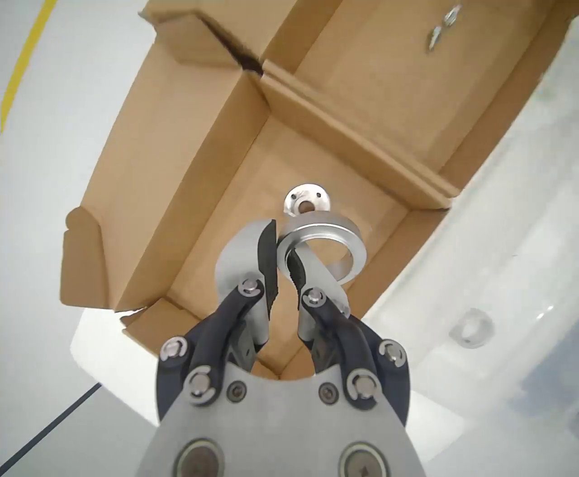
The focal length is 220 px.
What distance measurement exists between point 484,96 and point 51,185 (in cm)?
73.4

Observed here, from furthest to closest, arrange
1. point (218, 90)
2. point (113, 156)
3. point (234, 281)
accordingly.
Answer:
point (113, 156) → point (218, 90) → point (234, 281)

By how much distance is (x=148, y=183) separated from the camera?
25.8 cm

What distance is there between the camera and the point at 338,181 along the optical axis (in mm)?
256

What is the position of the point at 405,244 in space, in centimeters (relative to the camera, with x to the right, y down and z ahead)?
(12.7, 0.3, 22.2)

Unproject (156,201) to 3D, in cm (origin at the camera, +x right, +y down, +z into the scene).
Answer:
(-14.2, -4.5, 23.9)

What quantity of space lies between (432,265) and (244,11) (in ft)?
1.08

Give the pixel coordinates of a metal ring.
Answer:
(326, 225)

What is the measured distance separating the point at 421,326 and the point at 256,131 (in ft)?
1.04

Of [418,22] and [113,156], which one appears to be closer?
[418,22]

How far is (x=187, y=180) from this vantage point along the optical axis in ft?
0.74

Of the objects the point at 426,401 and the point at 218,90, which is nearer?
the point at 218,90

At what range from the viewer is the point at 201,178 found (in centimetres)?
23.7

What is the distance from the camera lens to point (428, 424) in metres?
0.29

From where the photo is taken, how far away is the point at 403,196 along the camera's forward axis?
0.23 m

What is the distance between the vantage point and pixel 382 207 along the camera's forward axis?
0.25 meters

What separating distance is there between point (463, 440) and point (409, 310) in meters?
0.25

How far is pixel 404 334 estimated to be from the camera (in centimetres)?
27.4
